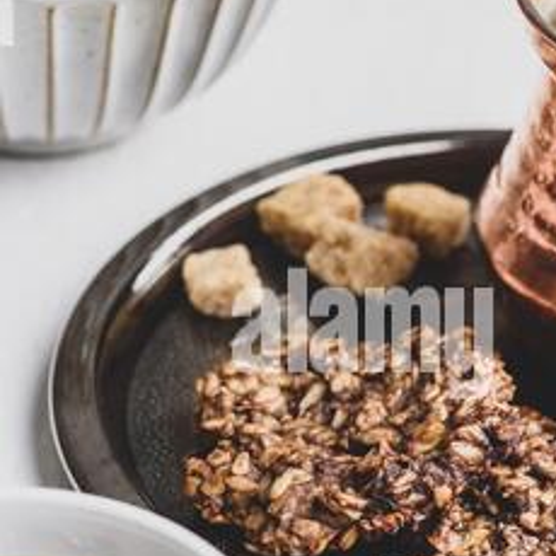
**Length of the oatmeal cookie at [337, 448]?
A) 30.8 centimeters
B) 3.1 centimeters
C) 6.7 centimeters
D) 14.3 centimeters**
C

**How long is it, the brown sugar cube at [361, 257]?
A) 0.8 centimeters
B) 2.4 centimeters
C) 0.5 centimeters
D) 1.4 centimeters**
B

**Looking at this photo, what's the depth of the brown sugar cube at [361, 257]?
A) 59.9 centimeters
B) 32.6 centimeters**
A

